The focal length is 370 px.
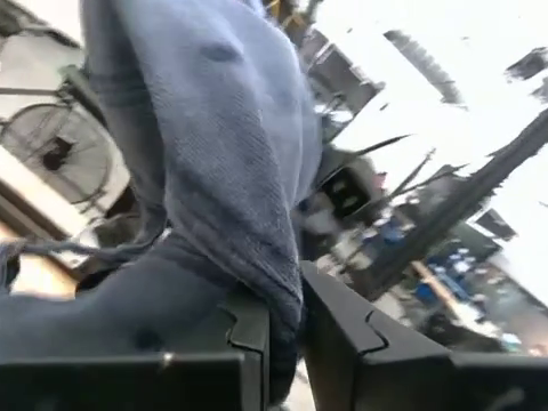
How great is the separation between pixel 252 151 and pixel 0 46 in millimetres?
542

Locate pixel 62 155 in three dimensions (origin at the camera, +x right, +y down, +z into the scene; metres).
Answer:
(-1.072, -0.251, 1.790)

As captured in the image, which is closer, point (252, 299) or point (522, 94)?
point (252, 299)

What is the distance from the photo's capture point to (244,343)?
0.061 metres

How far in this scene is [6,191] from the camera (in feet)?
2.170

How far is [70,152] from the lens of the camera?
180.5 centimetres

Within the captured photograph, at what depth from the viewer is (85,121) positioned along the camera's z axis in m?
1.795

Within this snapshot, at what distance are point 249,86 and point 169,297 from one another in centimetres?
5.7

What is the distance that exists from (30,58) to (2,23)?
3617 mm

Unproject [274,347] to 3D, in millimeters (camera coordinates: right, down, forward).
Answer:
(0, 32, 84)

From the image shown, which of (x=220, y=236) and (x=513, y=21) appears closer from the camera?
(x=220, y=236)

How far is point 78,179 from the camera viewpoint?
6.078ft

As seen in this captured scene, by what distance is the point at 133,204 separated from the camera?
0.969 metres

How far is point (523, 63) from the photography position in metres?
3.379

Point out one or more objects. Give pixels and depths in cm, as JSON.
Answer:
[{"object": "cloth", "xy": [210, 136], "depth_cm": 8.9}]

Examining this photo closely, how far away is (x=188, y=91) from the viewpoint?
0.088 metres

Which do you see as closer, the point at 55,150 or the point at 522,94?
the point at 55,150

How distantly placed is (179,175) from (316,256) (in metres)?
0.248
